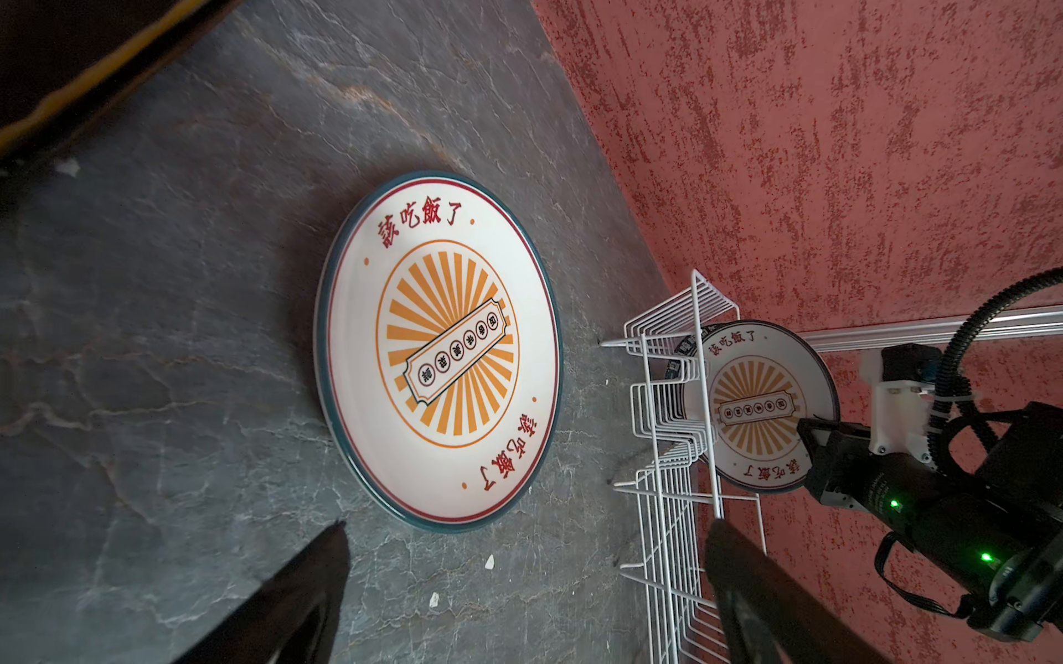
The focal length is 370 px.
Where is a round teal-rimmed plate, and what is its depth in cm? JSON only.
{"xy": [437, 335], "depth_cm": 23.2}
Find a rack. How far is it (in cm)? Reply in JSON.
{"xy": [684, 626], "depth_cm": 55.5}
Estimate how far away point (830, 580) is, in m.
0.633
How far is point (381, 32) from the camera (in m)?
0.229
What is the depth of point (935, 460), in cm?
31.2
